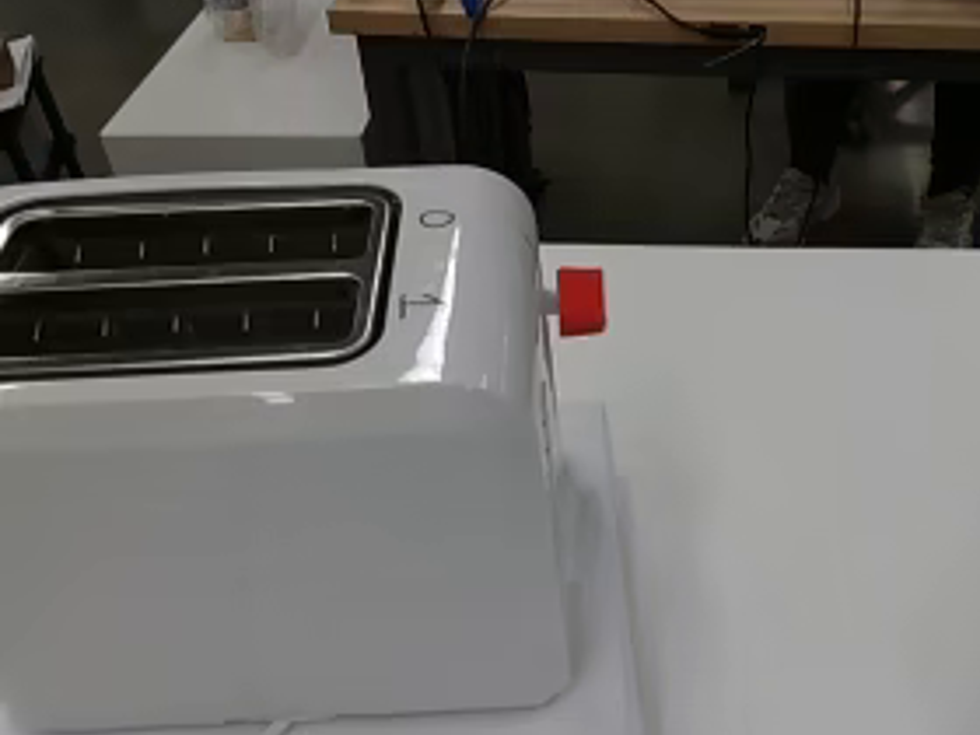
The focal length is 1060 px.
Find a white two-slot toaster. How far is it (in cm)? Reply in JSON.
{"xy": [278, 400], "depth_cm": 33.5}
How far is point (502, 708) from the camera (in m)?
0.435
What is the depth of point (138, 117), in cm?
151.5
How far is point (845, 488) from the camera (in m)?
0.582
